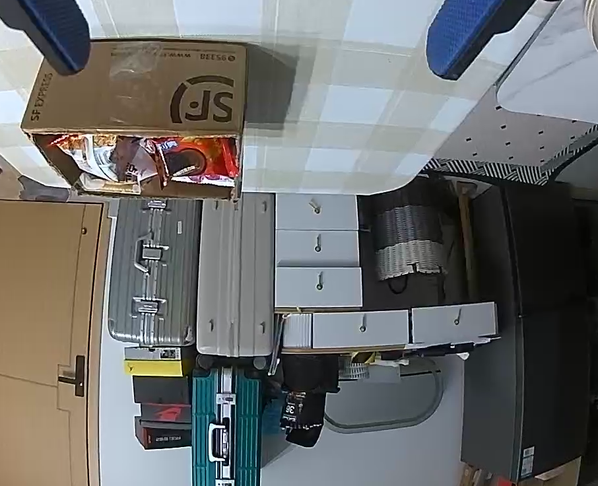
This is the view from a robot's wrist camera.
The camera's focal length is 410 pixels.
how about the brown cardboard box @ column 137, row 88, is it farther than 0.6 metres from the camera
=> No
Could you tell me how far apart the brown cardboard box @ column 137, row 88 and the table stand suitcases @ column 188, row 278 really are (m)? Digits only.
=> 1.28
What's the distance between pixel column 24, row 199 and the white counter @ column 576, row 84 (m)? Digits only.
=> 2.51
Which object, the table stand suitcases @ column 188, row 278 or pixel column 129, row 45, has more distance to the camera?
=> table stand suitcases @ column 188, row 278
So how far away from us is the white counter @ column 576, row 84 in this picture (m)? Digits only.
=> 0.52
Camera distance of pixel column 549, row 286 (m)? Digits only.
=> 1.75
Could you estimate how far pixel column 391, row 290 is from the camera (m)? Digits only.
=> 2.06
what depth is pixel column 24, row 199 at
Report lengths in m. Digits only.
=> 1.96
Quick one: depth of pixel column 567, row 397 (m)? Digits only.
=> 1.65
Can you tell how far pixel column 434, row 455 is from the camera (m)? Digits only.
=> 1.96
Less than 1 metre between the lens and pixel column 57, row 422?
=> No
